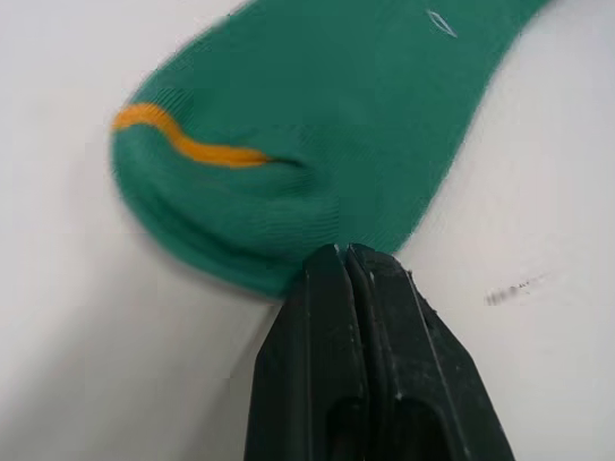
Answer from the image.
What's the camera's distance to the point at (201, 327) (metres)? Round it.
0.09 m

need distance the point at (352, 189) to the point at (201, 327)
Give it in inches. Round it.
2 in

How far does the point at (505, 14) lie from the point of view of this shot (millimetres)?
142 mm

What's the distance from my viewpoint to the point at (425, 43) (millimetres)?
126 mm

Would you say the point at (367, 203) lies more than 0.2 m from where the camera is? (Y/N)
N

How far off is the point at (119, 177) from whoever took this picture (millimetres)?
93 mm

